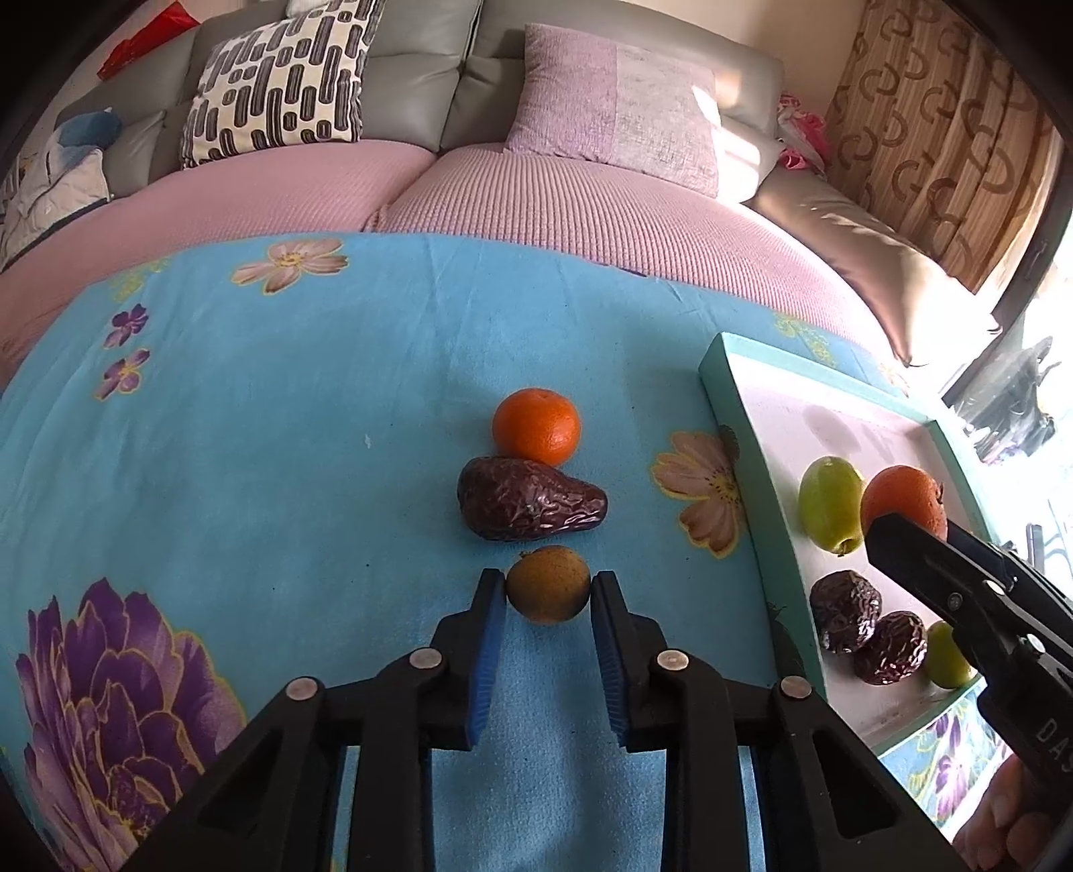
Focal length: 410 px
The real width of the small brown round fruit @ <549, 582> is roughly 1in.
